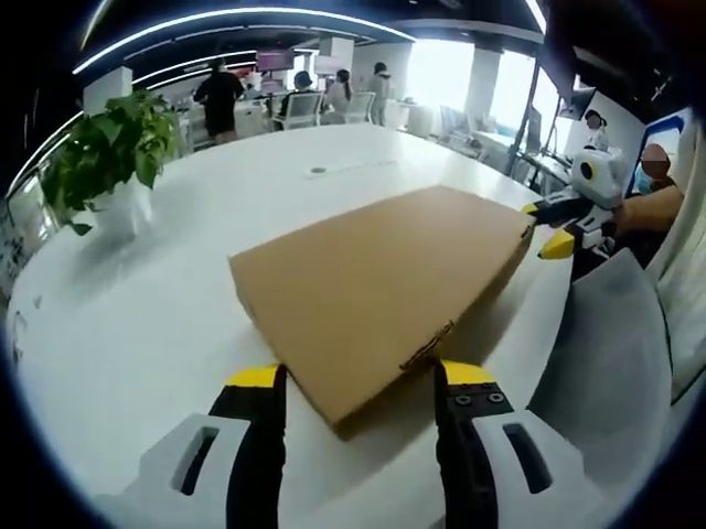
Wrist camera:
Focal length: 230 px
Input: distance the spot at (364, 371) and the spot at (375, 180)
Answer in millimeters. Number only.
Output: 501
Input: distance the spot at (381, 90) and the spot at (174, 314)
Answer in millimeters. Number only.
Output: 3800
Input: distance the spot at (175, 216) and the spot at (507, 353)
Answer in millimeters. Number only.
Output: 620
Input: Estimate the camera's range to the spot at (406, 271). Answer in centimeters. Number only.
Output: 14.7
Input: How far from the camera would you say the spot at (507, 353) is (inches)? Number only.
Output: 8.8
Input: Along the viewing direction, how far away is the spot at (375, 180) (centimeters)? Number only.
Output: 53.1
